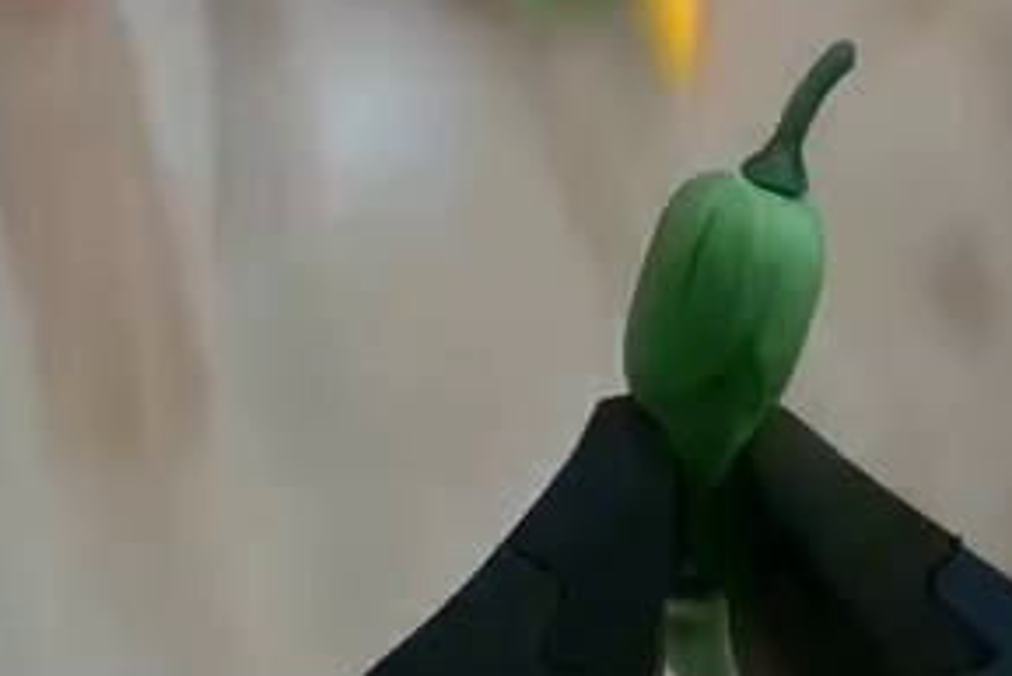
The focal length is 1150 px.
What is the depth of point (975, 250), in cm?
26.2
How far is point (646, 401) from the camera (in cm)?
10.2
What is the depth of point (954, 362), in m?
0.252
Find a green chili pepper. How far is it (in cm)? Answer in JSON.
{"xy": [733, 257], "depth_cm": 9.7}
